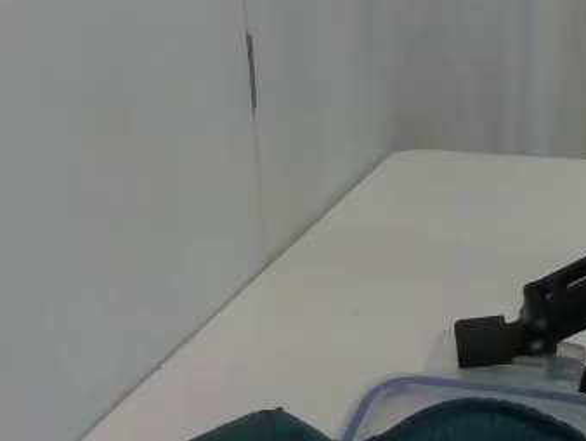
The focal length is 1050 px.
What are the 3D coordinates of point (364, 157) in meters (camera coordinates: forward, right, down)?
(0.787, 0.052, -0.046)

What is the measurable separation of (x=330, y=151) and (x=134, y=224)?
24.5 cm

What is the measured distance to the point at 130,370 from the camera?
517 millimetres

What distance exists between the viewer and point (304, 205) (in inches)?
27.27

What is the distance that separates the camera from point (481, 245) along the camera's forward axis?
0.665m

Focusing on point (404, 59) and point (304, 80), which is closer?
point (304, 80)

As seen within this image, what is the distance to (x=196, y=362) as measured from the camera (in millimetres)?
545

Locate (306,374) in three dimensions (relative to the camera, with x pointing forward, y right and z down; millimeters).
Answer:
(529, 7, 77)

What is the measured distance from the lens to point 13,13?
406 mm

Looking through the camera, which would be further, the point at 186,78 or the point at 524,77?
the point at 524,77

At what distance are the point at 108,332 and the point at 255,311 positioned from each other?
0.120 metres

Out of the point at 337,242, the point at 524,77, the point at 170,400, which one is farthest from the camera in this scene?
the point at 524,77

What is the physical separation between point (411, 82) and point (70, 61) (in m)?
0.461

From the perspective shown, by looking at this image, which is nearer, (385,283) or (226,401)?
(226,401)

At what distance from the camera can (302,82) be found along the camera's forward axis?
0.667m

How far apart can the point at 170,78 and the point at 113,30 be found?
5.5 centimetres

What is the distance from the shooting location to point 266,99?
622mm

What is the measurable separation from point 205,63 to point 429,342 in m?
0.185

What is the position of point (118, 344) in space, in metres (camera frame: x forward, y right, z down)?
(0.504, -0.084, 0.060)

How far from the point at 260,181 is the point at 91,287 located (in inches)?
7.04

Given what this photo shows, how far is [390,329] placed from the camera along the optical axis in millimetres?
569

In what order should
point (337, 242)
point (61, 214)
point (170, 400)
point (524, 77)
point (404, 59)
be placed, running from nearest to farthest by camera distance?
1. point (61, 214)
2. point (170, 400)
3. point (337, 242)
4. point (404, 59)
5. point (524, 77)

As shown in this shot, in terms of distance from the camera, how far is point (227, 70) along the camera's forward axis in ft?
1.887
